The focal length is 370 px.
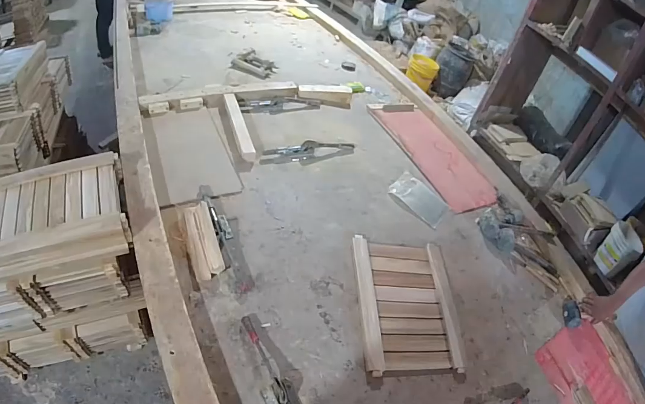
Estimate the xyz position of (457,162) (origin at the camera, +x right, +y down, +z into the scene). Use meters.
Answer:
(0.595, -0.182, 1.558)

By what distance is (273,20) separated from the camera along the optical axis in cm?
229.4

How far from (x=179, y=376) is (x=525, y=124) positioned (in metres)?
3.603

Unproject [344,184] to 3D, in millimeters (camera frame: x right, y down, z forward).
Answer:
(76, -60, 1287)

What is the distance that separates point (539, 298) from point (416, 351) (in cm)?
60.3

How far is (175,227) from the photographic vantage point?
996 mm

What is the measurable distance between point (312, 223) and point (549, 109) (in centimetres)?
357.9

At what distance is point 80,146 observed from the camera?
1.965m

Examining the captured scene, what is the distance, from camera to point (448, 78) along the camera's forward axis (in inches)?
132.30

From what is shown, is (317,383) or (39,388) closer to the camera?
(317,383)

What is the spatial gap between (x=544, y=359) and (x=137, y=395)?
1.516m

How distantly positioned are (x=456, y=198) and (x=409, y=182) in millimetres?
205

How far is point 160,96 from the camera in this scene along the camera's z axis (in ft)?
4.548

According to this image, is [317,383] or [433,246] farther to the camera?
[433,246]

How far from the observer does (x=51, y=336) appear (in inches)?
39.00

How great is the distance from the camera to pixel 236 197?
3.712 feet

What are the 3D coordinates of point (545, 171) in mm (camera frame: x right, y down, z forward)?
(1840, -295, 2674)

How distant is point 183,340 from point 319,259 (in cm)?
44.8

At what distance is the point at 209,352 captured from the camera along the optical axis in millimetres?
786

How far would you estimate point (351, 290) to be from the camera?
99.5 cm
